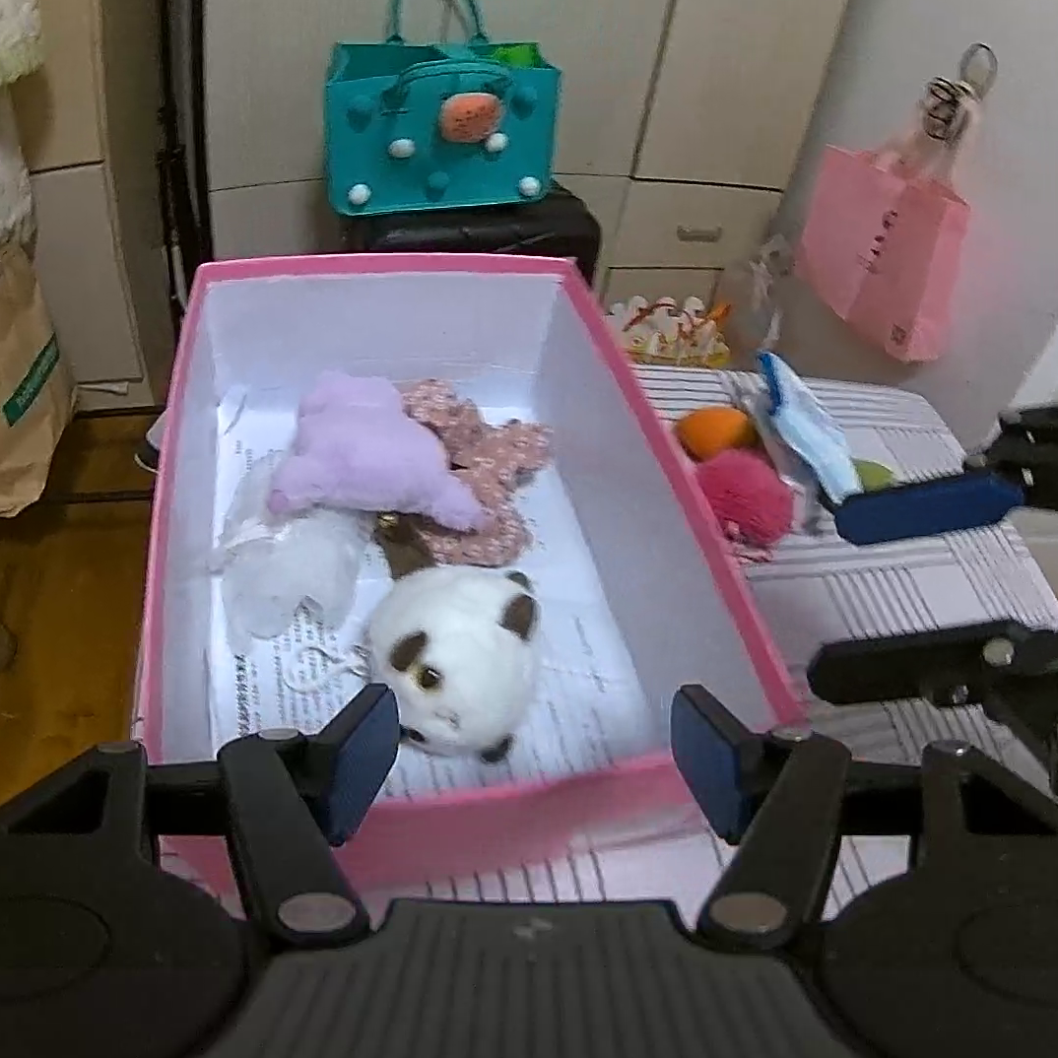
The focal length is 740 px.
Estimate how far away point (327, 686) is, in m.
0.315
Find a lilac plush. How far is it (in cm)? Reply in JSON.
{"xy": [363, 455], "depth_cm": 32.7}
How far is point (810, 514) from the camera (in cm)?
43.1
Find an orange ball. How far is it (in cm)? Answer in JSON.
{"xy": [713, 429], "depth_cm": 44.3}
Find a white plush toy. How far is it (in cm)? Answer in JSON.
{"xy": [450, 637], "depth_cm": 26.2}
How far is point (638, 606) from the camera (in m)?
0.337
